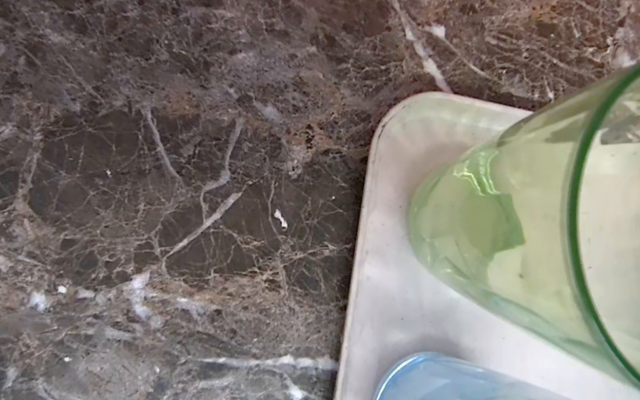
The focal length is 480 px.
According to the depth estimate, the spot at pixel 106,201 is two hundred twenty-eight millimetres from the camera.
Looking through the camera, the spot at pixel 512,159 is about one hundred thirty-seven millimetres away.
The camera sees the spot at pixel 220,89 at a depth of two hundred thirty-eight millimetres.
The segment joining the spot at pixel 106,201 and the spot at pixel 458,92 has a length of one hundred eighty-five millimetres.
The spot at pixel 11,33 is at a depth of two hundred twenty-four millimetres.
